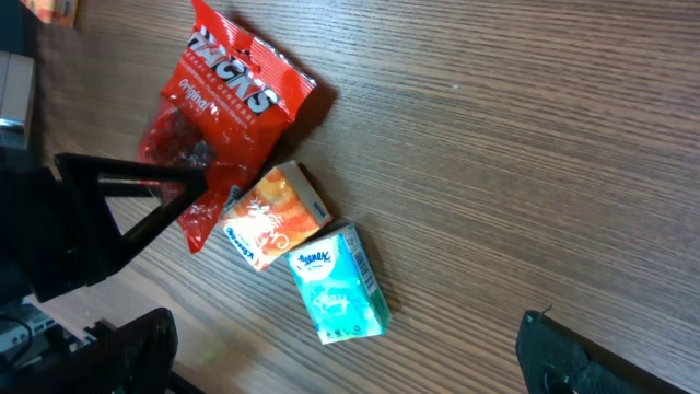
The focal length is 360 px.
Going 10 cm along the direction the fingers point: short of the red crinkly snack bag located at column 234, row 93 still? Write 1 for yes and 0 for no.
1
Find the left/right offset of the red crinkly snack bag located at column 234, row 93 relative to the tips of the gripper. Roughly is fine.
8 cm to the left
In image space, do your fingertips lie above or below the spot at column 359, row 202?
below
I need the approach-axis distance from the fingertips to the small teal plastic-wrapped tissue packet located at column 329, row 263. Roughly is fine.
12 cm
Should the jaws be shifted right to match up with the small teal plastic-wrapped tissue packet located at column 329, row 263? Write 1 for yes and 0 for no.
0
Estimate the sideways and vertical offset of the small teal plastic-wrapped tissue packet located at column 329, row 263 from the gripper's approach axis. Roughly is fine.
1 cm to the left and 7 cm down
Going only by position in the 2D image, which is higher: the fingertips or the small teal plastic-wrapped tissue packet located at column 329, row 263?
the small teal plastic-wrapped tissue packet located at column 329, row 263
